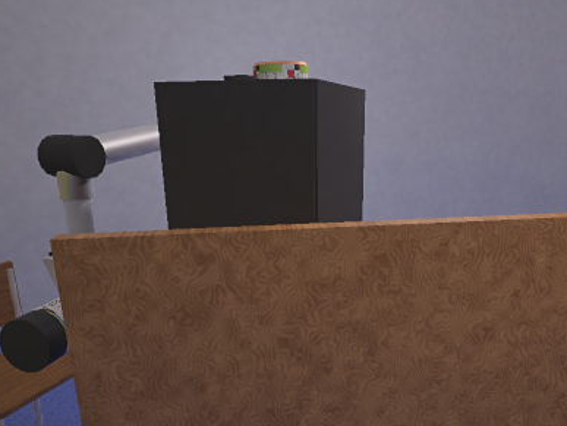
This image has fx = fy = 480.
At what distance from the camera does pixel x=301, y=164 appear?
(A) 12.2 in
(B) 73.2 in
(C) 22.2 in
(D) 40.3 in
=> (C)
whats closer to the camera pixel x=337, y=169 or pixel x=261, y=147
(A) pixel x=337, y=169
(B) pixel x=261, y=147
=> (B)
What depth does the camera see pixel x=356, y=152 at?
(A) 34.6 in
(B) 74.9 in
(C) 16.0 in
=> (A)
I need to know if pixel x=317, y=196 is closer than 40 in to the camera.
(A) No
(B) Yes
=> (B)
